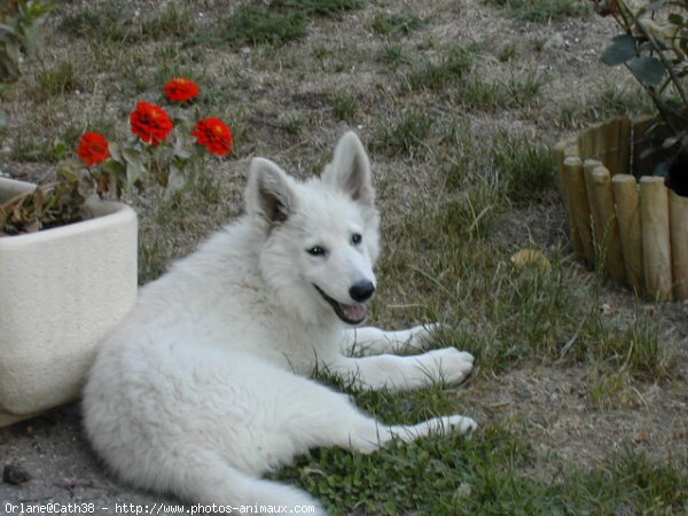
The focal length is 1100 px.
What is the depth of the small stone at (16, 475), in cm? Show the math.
Edge pixels: (1, 476), (31, 476)
Real size ≈ 10.1 cm
Size in pixels = 31 - 1 = 30 px
Depth = focal length * real size / size in pixels = 1100 * 10.1 / 30 = 370.3 cm
